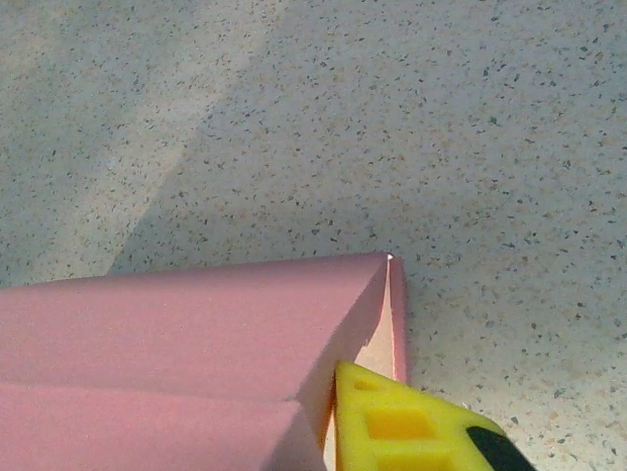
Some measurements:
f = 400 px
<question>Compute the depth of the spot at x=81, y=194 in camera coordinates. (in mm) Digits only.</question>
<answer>287</answer>
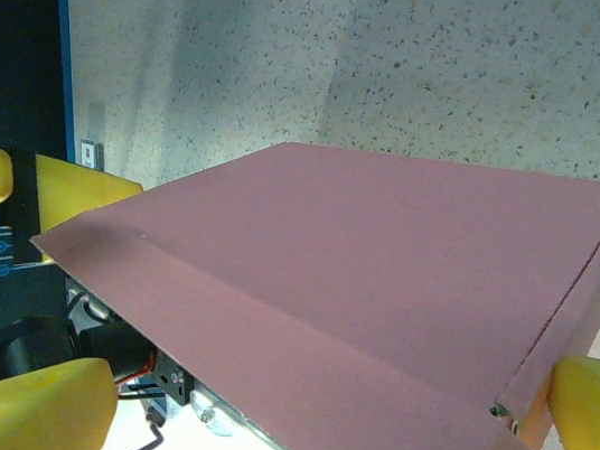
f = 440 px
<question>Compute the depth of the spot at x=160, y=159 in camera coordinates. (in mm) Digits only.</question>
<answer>454</answer>
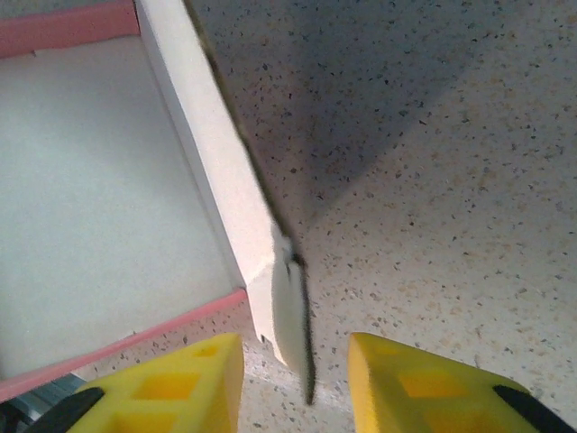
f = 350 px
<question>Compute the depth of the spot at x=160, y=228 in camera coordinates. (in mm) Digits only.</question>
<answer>211</answer>
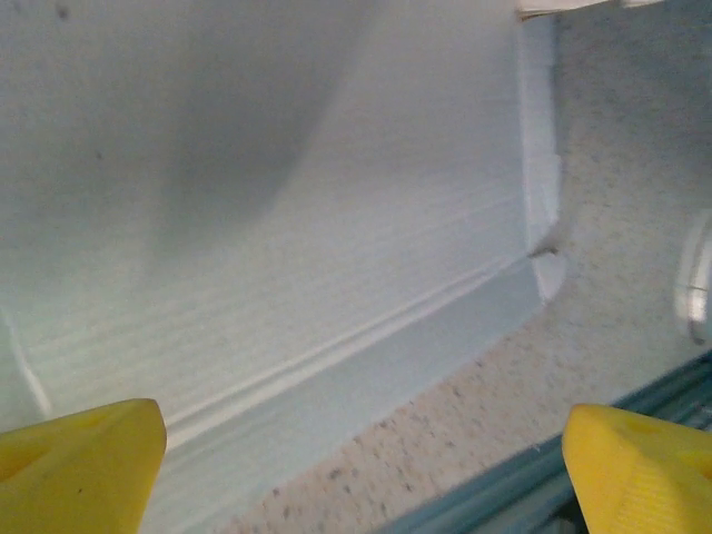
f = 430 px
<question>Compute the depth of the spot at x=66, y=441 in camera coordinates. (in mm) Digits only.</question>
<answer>71</answer>
